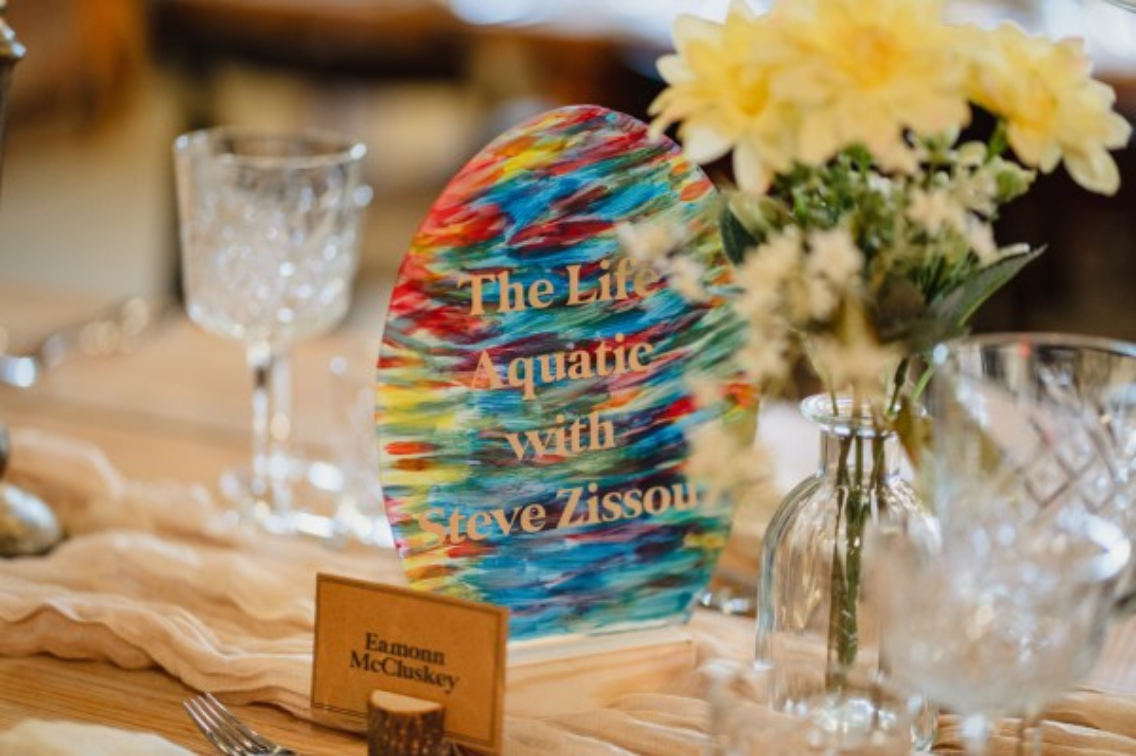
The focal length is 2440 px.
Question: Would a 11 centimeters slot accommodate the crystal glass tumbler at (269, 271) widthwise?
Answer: Yep.

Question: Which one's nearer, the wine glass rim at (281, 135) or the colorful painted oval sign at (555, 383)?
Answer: colorful painted oval sign

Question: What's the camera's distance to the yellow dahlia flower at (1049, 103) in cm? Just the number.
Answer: 76.0

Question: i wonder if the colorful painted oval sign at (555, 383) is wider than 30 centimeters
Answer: Nope.

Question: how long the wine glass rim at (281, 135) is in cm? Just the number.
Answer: 8.3

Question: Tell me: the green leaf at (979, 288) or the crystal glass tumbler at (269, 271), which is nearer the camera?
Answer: green leaf

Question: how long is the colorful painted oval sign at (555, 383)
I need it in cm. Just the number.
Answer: 18.5

